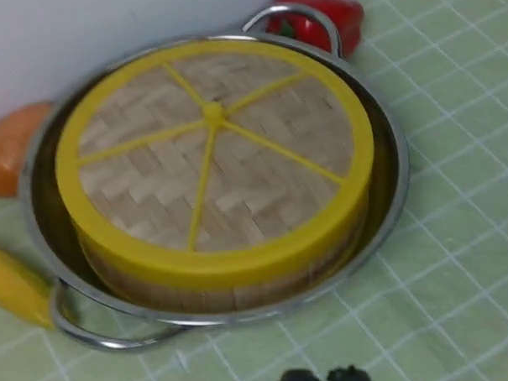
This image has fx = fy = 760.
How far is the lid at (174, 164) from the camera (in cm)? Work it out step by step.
Physical size ≈ 19.8 cm
Opposite edges: (56, 169), (372, 158)
Size in pixels = √((372 - 56)² + (169 - 158)²) = 316 px
Depth = focal length × physical size / size in pixels = 760 × 19.8 / 316 = 47.6 cm
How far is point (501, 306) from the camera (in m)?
0.535
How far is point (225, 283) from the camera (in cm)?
44.5
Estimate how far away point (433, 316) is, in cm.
52.8
